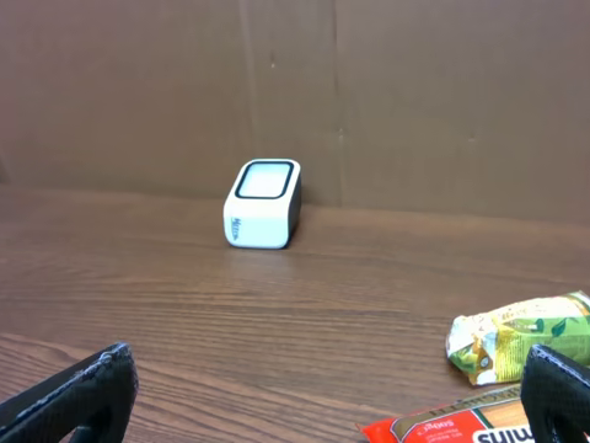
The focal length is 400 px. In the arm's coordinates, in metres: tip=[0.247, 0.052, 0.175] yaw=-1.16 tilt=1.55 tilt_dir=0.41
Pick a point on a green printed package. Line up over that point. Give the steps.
Green printed package: pixel (564, 321)
Spot straight below the gripper: below the picture
Gap right in the picture ≈ 0.180 m
Gap up in the picture ≈ 0.177 m
Picture right, in the arm's axes = (cos(yaw), sin(yaw)) = (cos(-1.16), sin(-1.16)) = (0.399, -0.917)
Picture up, in the arm's axes = (-sin(yaw), cos(yaw)) = (0.917, 0.399)
Move = gap right × picture right + gap up × picture up = 0.180 × (0.399, -0.917) + 0.177 × (0.917, 0.399) = (0.234, -0.094) m
Target = tip + move = (0.247, 0.052) + (0.234, -0.094) = (0.481, -0.042) m
Length of the move = √(0.234² + (-0.094)²) = 0.252 m
Lined up before the move (within 0.02 m)? 0.252 ≥ 0.02, so no
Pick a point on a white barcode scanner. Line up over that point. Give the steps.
White barcode scanner: pixel (263, 198)
Spot straight below the gripper: below the picture
Gap right in the picture ≈ -0.093 m
Gap up in the picture ≈ 0.419 m
Picture right, in the arm's axes = (cos(yaw), sin(yaw)) = (cos(-1.16), sin(-1.16)) = (0.399, -0.917)
Picture up, in the arm's axes = (-sin(yaw), cos(yaw)) = (0.917, 0.399)
Move = gap right × picture right + gap up × picture up = -0.093 × (0.399, -0.917) + 0.419 × (0.917, 0.399) = (0.347, 0.252) m
Target = tip + move = (0.247, 0.052) + (0.347, 0.252) = (0.594, 0.304) m
Length of the move = √(0.347² + 0.252²) = 0.429 m
Lined up before the move (within 0.02 m)? 0.429 ≥ 0.02, so no
